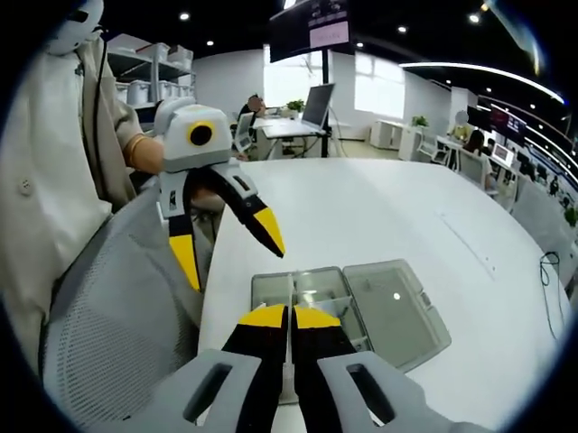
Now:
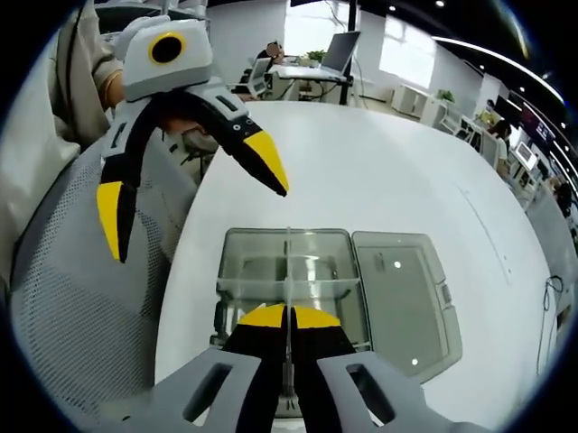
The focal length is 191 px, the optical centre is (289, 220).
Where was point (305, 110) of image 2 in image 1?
[293, 167]
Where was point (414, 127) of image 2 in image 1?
[391, 165]
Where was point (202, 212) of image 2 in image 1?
[221, 266]
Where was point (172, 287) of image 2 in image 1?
[204, 326]
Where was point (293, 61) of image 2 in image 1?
[274, 113]
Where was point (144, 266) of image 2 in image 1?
[174, 311]
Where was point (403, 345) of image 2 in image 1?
[397, 341]
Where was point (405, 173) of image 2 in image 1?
[384, 212]
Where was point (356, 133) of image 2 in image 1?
[339, 184]
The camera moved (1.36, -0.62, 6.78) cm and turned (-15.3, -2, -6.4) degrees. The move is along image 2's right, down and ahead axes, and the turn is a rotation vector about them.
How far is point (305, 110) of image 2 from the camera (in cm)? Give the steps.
Match in image 1: (293, 167)
Lens distortion: too large to triangulate
Depth ≈ 54.3 cm
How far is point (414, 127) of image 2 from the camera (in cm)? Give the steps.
Match in image 1: (391, 165)
Lens distortion: too large to triangulate
Depth ≈ 58.2 cm
